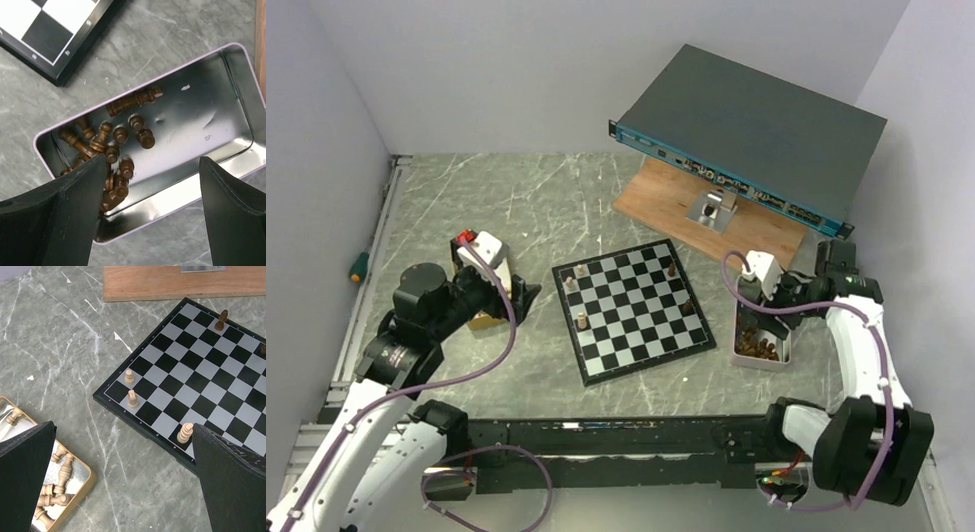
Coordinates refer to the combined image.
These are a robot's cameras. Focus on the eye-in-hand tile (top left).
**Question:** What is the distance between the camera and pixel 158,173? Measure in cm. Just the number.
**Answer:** 25.8

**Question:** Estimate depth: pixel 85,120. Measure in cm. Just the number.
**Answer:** 23.5

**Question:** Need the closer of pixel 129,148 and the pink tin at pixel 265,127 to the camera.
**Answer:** pink tin at pixel 265,127

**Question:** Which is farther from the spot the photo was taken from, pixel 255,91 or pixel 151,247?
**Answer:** pixel 151,247

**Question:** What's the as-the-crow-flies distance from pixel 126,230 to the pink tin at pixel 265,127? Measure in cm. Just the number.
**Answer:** 16.5

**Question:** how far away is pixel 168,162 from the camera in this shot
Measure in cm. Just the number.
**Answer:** 25.6

